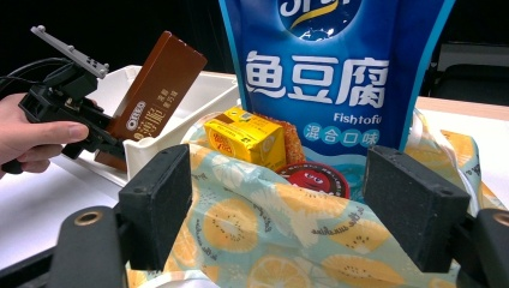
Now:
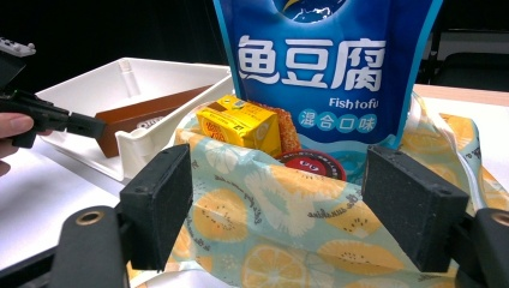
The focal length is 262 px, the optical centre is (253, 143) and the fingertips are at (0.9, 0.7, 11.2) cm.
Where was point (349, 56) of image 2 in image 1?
[353, 74]
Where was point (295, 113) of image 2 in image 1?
[301, 126]
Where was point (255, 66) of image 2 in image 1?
[262, 80]
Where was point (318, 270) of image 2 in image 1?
[322, 283]
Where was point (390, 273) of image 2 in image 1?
[392, 286]
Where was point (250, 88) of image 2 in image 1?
[256, 101]
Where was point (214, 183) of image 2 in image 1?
[223, 193]
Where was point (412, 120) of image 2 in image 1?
[414, 136]
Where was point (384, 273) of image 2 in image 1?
[386, 287]
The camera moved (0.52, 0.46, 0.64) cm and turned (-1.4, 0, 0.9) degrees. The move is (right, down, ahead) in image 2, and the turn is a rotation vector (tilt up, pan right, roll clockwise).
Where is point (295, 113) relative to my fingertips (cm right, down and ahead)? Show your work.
In image 1: (301, 126)
Lens distortion: small
Corrected for the turn = (301, 126) rotated by (1.4, 0, -0.9) degrees = (301, 119)
Parallax in x = 301 - 295 = 6 px, too small to triangulate
Depth by eye ≈ 21.7 cm
Right of the camera = (x - centre x) × depth / focal length = (295 - 253) × 21.7 / 262 = 3.5 cm
Down from the camera = (y - centre y) × depth / focal length = (113 - 143) × 21.7 / 262 = -2.5 cm
Offset = (right, down, depth) - fingertips = (3.5, -2.5, 21.7) - (0.9, 0.7, 11.2) = (2.6, -3.2, 10.5) cm
Between the fingers? no
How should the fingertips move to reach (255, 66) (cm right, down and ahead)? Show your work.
In image 1: (262, 80)
Lens distortion: small
Corrected for the turn = (262, 80) rotated by (1.4, 0, -0.9) degrees = (261, 73)
Parallax in y = 73 - 66 = 7 px, too small to triangulate
Depth by eye ≈ 22.0 cm
Right of the camera = (x - centre x) × depth / focal length = (255 - 253) × 22.0 / 262 = 0.2 cm
Down from the camera = (y - centre y) × depth / focal length = (66 - 143) × 22.0 / 262 = -6.5 cm
Offset = (right, down, depth) - fingertips = (0.2, -6.5, 22.0) - (0.9, 0.7, 11.2) = (-0.7, -7.2, 10.8) cm
Between the fingers? no
